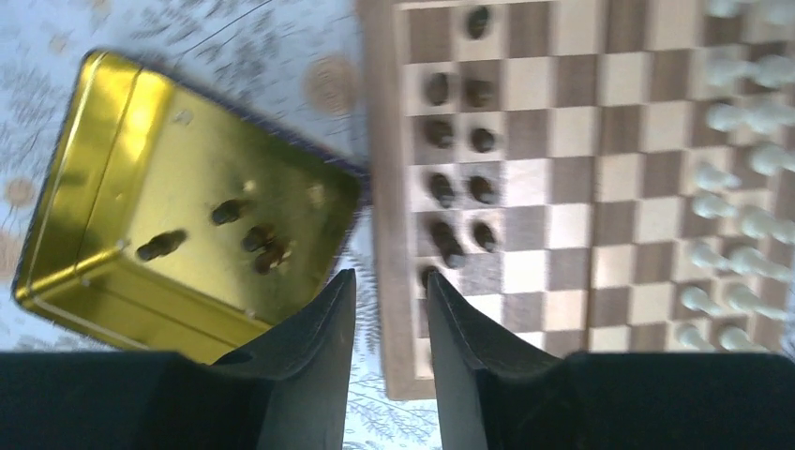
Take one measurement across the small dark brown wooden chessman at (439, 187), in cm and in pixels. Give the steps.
True span ≈ 2.4 cm
Opposite edges: (433, 173), (449, 206)
Span in pixels = √((449 - 433)² + (206 - 173)²) = 37 px
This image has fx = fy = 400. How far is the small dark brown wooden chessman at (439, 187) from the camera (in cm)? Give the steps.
Distance from the camera = focal length × true span / span in pixels = 400 × 2.4 / 37 = 25.9 cm
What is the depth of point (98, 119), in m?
0.242
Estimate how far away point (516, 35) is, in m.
0.240
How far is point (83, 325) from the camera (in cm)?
25.7
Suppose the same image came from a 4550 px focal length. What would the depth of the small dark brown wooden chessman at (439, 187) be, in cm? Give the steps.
Distance from the camera = focal length × true span / span in pixels = 4550 × 2.4 / 37 = 295.1 cm
